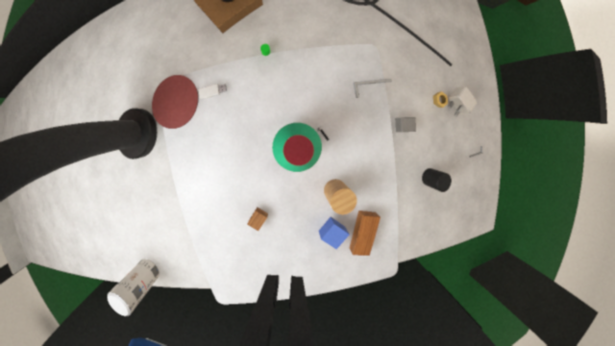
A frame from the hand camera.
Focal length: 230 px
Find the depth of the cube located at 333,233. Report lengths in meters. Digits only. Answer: 0.347
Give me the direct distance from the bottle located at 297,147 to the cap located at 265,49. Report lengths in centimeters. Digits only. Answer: 19.0
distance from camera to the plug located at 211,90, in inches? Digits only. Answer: 12.3
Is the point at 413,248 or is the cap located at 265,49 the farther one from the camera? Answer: point at 413,248
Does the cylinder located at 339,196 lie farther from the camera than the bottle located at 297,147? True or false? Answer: true
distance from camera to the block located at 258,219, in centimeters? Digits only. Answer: 34.7
